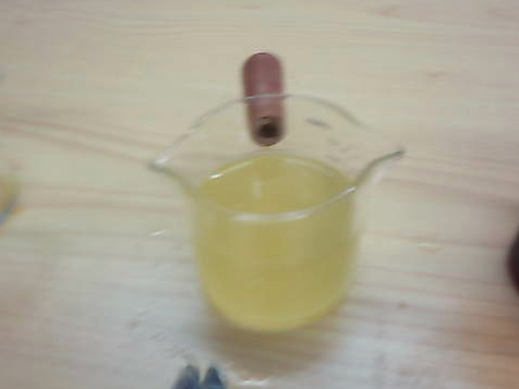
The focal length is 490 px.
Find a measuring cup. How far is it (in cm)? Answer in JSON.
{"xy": [285, 280], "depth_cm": 15.4}
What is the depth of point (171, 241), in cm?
19.8
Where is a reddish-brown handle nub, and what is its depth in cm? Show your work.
Position in the image: (263, 84)
Opposite edges: (247, 100), (282, 97)
Span in the image = √((282 − 247)² + (100 − 97)²) = 35 px
True span ≈ 1.4 cm
Depth = focal length × true span / span in the image = 490 × 1.4 / 35 = 19.6 cm
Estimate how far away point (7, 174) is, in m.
0.233
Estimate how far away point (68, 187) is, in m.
0.225
